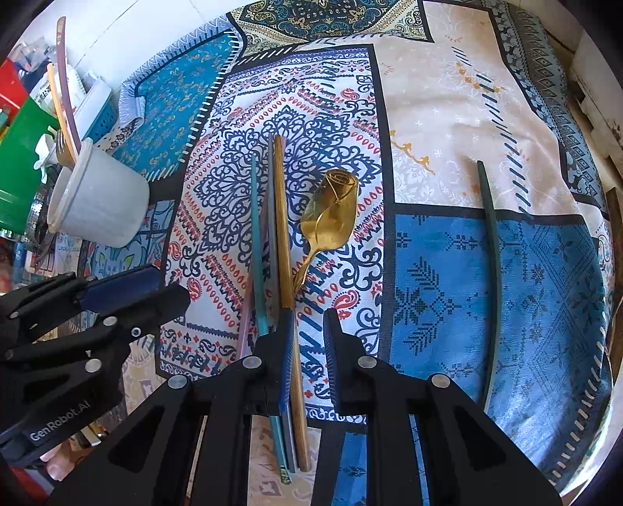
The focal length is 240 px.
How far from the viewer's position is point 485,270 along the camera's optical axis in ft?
0.374

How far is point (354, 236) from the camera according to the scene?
0.141 meters

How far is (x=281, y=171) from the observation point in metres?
0.160

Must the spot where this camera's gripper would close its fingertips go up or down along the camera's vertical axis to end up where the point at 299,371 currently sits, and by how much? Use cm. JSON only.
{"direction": "down", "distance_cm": 3.1}

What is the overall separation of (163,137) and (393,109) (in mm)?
250

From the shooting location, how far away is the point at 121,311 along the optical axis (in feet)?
0.284

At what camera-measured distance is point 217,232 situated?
0.557 ft

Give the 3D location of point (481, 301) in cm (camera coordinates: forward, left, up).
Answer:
(11.1, -10.4, -2.6)

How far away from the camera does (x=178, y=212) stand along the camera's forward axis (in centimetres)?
18.6

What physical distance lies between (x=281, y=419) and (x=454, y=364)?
0.358 ft

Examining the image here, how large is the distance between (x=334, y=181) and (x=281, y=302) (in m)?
0.077

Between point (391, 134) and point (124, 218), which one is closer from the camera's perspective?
point (391, 134)

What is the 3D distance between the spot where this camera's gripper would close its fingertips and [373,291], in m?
0.041

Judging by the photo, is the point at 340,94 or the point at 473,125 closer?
the point at 473,125

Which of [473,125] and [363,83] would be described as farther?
[363,83]

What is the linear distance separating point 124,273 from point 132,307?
4.1cm

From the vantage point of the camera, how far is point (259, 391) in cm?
6.9

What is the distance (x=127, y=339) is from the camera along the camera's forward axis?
0.082 meters

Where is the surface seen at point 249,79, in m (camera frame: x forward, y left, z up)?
(0.206, 0.060, 0.194)

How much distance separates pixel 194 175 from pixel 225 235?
2.94 inches

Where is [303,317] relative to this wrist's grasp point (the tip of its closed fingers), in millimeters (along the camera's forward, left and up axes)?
(10, 2, 1)

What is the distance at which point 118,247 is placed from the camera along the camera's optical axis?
0.199 m

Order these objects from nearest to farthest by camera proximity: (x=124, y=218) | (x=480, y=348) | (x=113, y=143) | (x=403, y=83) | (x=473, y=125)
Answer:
(x=480, y=348), (x=473, y=125), (x=403, y=83), (x=124, y=218), (x=113, y=143)

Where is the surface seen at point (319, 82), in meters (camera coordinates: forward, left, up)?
(0.176, -0.013, 0.158)

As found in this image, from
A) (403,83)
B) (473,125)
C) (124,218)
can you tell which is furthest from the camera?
(124,218)

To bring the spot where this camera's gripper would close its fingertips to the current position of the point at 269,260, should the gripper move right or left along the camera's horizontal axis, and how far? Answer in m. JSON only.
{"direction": "left", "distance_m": 0.023}

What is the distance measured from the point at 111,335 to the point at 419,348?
0.153 metres
